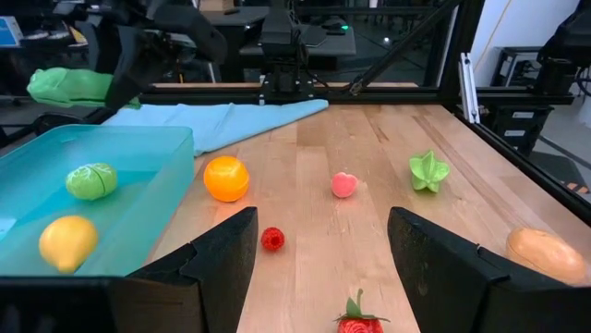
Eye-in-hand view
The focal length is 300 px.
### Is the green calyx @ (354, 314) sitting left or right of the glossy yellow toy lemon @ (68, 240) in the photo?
right

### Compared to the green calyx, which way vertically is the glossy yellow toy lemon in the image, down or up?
up

